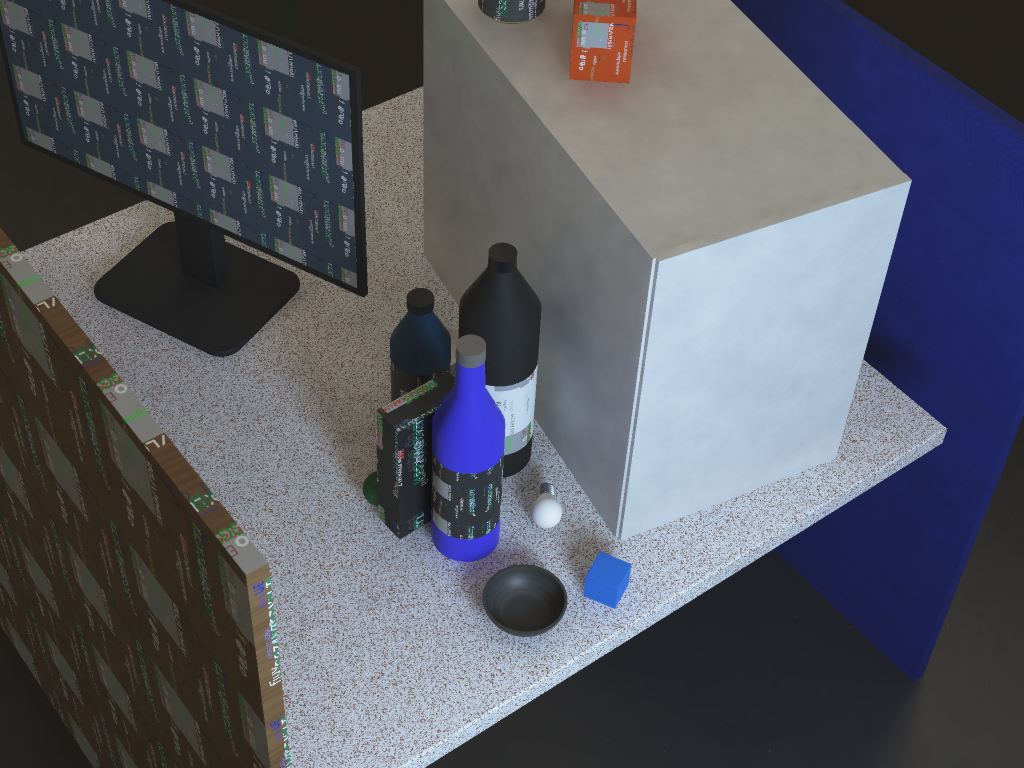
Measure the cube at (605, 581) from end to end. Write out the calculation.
Physical size ≈ 5.0 cm
Opposite edges: (598, 601), (616, 558)
Size in pixels = √((616 − 598)² + (601 − 558)²) = 47 px
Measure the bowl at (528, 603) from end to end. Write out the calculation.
Physical size ≈ 8.5 cm
Opposite edges: (497, 572), (552, 627)
Size in pixels = √((552 − 497)² + (627 − 572)²) = 78 px
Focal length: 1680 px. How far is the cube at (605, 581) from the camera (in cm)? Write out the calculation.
Depth = focal length × physical size / size in pixels = 1680 × 5.0 / 47 = 178.7 cm
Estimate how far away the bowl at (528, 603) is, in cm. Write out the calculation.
Depth = focal length × physical size / size in pixels = 1680 × 8.5 / 78 = 183.1 cm
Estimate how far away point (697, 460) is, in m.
1.837
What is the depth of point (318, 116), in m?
1.793
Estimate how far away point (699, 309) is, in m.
1.651
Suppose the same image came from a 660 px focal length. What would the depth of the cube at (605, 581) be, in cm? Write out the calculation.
Depth = focal length × physical size / size in pixels = 660 × 5.0 / 47 = 70.2 cm
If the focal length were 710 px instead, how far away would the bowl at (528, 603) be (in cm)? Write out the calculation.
Depth = focal length × physical size / size in pixels = 710 × 8.5 / 78 = 77.4 cm
